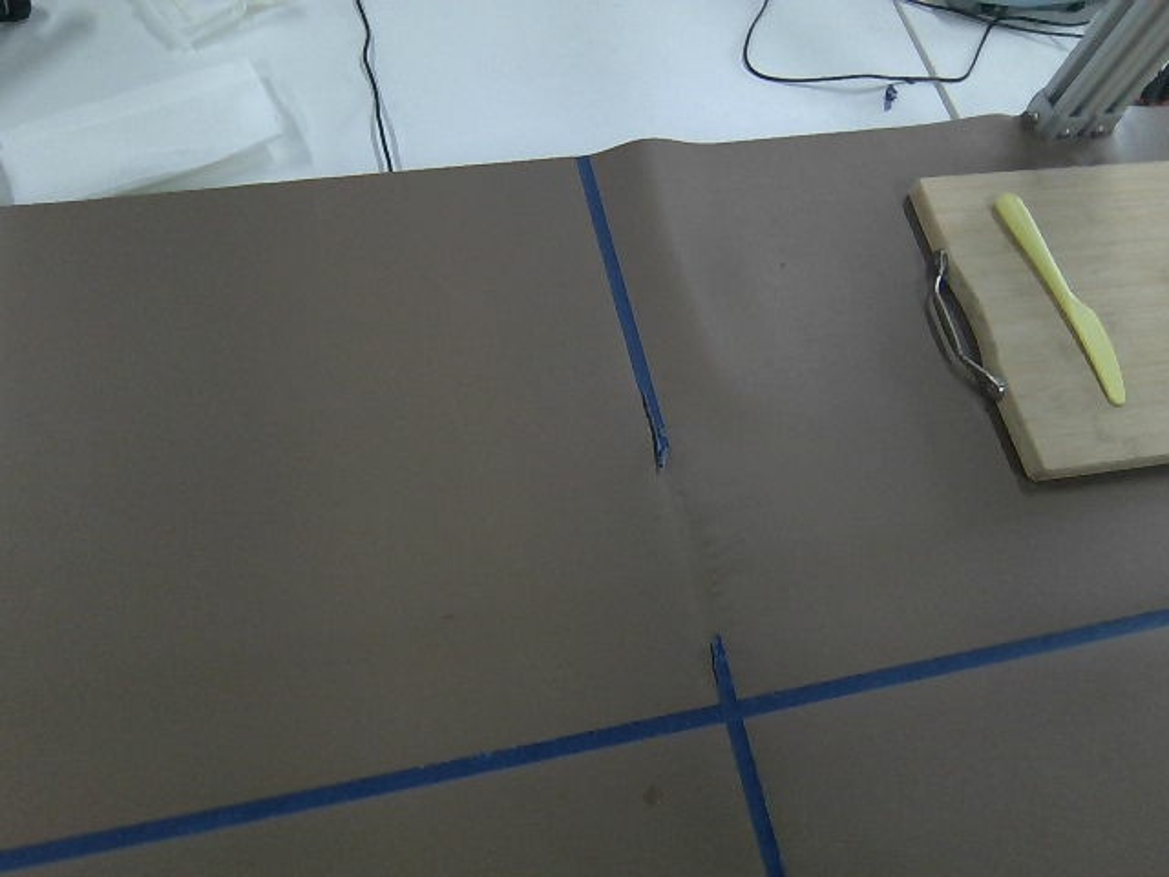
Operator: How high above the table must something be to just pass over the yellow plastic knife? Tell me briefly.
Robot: It reaches 0.024 m.
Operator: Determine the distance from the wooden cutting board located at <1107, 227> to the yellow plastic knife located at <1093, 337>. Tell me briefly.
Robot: I'd say 0.106 m.
